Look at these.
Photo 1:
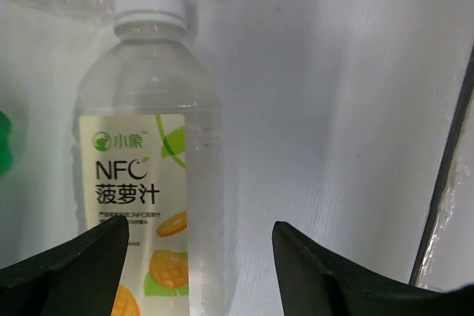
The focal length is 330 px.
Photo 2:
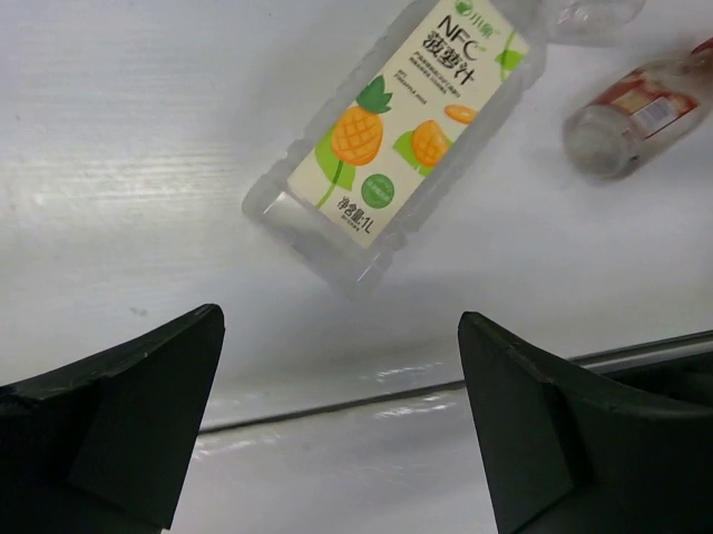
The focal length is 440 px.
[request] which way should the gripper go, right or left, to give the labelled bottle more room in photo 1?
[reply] right
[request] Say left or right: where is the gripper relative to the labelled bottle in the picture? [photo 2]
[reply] left
